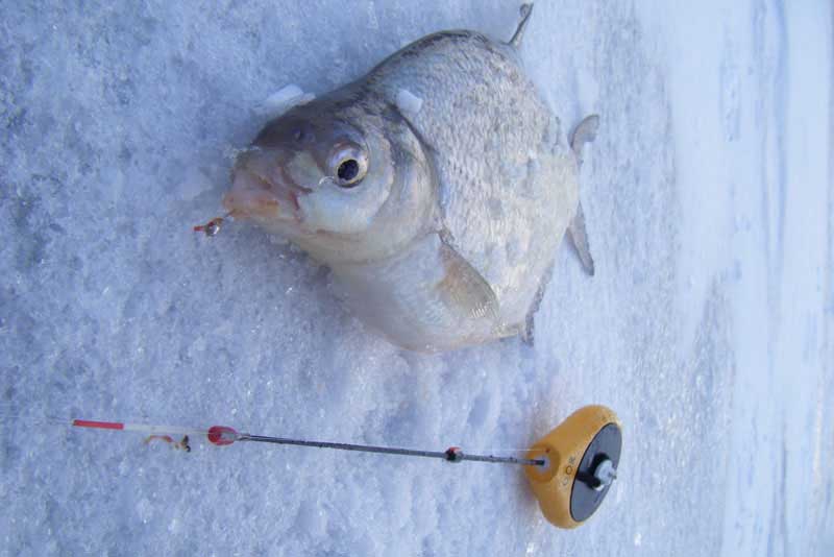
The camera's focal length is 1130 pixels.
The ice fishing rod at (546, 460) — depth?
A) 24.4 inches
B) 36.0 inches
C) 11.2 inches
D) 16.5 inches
D) 16.5 inches
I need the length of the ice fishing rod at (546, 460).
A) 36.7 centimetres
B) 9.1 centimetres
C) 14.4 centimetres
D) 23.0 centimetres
D) 23.0 centimetres
